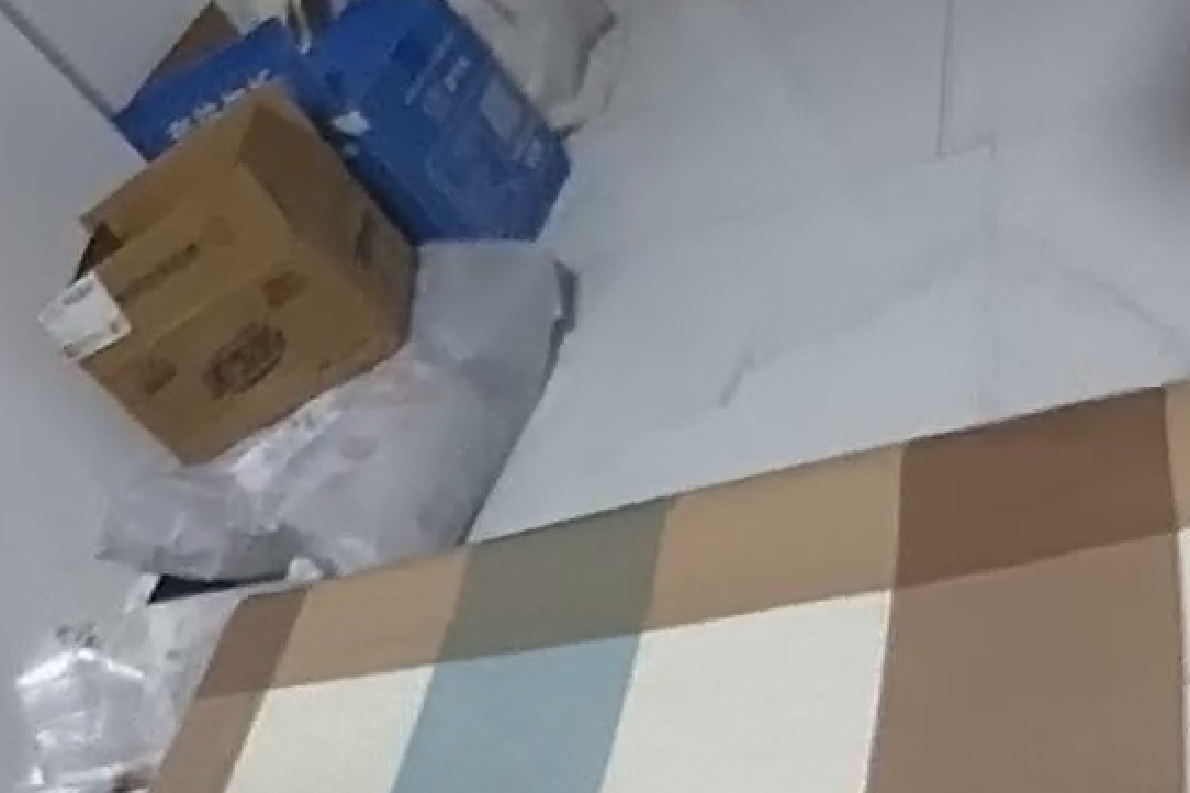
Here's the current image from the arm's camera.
The box at (x=244, y=273) measures 29 centimetres across.
Measured from the camera, the box at (x=244, y=273) is 111 centimetres away.
